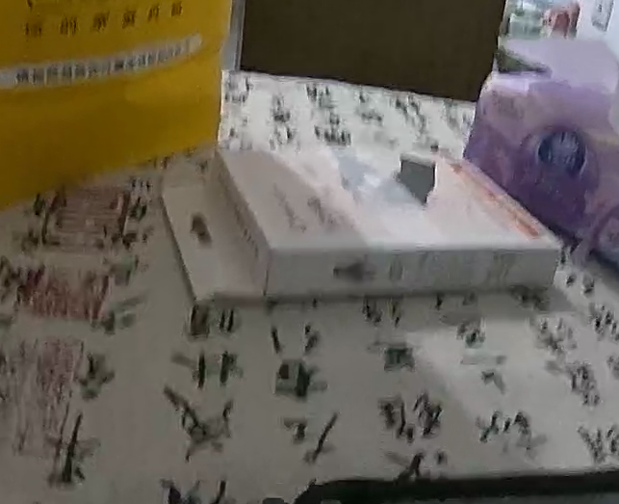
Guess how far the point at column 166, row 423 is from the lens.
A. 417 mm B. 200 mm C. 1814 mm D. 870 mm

B.

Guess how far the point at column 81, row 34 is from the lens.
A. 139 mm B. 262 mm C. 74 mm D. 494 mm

B.

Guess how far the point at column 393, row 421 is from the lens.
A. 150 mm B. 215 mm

B.

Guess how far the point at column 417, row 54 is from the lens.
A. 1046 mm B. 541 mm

A.

